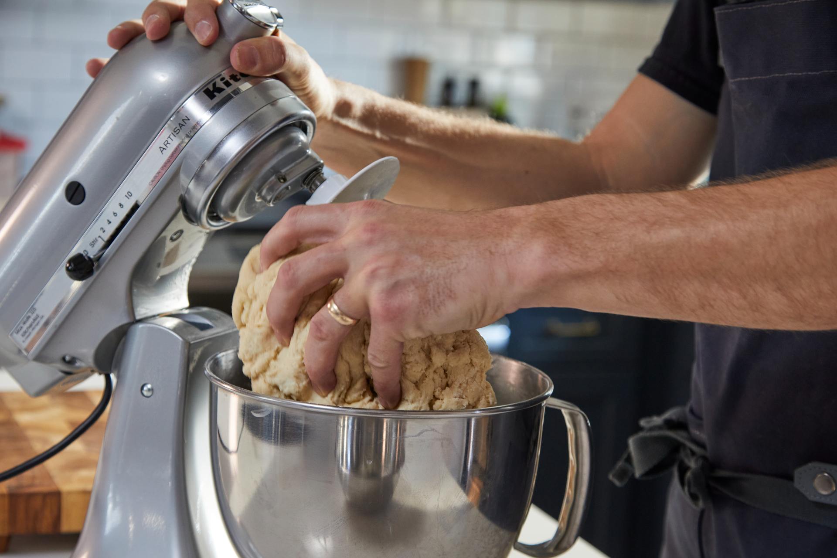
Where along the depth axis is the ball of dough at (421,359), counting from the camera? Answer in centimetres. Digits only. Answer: 85.1
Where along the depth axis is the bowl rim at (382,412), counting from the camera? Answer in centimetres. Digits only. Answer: 76.2
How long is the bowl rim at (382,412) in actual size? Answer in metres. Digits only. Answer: 0.207
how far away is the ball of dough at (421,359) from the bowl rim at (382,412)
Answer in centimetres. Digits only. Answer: 9.5
